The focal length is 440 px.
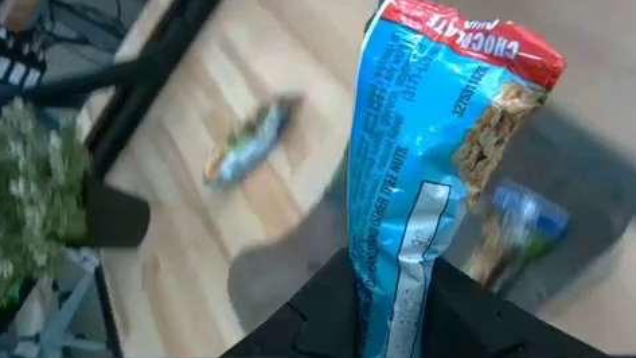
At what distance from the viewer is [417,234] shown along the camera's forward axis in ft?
0.27

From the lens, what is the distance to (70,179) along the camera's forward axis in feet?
1.31

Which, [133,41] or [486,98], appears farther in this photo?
[133,41]

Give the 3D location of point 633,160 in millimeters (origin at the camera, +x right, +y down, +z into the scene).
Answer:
(166, -10, 217)

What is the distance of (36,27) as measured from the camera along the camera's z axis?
1.44 meters

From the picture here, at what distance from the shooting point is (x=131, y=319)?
488 mm

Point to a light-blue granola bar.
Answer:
(420, 186)

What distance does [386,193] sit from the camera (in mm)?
84

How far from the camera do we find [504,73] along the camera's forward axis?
7.8cm

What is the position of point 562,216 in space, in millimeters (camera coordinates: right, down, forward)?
(131, 20, 224)

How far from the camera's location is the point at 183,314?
0.43 meters

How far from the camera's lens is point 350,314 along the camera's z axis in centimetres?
7.3

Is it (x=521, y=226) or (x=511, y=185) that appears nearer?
(x=521, y=226)

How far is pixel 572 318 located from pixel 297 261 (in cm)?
17.5

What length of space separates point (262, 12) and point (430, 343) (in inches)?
17.98

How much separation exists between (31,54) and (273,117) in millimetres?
1516

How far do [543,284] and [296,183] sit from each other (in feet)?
0.70

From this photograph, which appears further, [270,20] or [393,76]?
[270,20]
